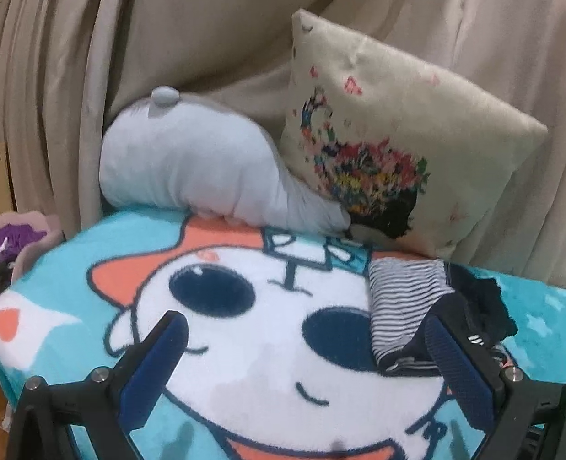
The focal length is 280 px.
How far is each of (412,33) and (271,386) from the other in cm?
52.2

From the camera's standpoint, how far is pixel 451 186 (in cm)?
30.6

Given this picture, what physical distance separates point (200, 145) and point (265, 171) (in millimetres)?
97

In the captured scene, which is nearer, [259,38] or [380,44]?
[380,44]

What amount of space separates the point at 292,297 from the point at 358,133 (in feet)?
0.672

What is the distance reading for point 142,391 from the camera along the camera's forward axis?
7.0cm

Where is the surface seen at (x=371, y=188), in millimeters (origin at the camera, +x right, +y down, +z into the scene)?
(113, -53, 345)

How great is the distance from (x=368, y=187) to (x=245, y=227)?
195 mm

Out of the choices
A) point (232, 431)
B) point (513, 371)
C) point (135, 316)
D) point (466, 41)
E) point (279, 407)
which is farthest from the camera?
point (466, 41)

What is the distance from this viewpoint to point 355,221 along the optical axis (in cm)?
40.5

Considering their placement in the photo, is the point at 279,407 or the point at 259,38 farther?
the point at 259,38

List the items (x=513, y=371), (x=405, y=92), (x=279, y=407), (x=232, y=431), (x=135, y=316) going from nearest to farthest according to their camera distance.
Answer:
1. (x=513, y=371)
2. (x=232, y=431)
3. (x=279, y=407)
4. (x=135, y=316)
5. (x=405, y=92)

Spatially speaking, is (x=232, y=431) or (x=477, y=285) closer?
(x=232, y=431)

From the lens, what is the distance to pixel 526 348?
9.00 inches

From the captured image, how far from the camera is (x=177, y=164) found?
0.369 metres

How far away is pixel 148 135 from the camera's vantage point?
0.365 m

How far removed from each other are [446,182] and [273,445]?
1.096 feet

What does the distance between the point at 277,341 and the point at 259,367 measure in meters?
0.035

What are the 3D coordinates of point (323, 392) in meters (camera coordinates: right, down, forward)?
(0.030, 0.132, 0.199)

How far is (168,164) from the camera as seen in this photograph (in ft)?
1.216

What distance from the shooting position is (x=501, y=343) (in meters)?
0.243

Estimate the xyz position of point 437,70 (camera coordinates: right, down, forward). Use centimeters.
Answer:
(17.7, -18.9, 25.4)

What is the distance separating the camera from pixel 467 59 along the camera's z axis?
31.6cm
